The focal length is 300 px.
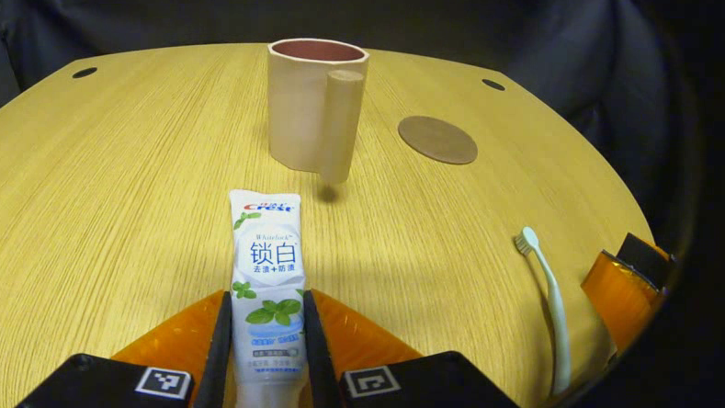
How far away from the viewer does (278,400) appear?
0.095 meters

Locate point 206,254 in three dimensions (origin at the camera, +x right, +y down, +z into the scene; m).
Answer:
(-0.092, 0.037, 0.157)

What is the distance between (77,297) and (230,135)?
202 millimetres

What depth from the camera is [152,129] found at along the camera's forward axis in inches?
8.79

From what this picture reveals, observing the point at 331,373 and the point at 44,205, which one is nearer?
the point at 331,373

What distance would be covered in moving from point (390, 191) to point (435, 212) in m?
0.040

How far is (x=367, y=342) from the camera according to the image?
0.103 metres

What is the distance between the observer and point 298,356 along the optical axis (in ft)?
0.359

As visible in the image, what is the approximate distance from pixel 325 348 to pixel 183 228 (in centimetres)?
13.1

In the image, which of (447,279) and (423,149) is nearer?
(447,279)

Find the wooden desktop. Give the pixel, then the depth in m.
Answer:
(71, 209), 0.139 m

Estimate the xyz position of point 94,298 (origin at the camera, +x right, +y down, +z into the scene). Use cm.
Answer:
(-14.9, 7.1, 11.0)

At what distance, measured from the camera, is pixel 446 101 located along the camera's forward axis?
15.07 inches

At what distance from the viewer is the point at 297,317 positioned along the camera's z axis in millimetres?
122

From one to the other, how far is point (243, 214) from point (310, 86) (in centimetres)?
10.7

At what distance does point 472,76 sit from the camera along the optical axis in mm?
516

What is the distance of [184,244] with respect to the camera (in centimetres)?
15.6

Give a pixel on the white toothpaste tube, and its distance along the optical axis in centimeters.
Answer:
(266, 292), 12.4 centimeters

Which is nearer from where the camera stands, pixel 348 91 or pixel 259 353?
pixel 259 353
